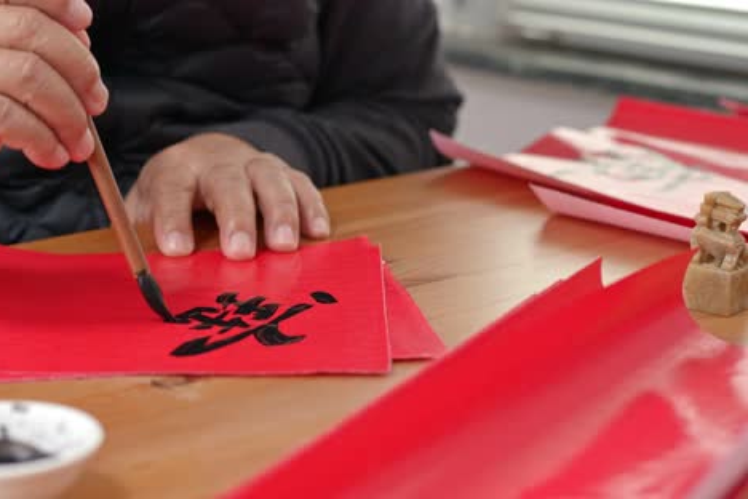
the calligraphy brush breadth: 0.9 centimetres
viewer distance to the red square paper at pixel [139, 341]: 83.7 centimetres
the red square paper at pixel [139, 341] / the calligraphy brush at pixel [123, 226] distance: 7.8 centimetres
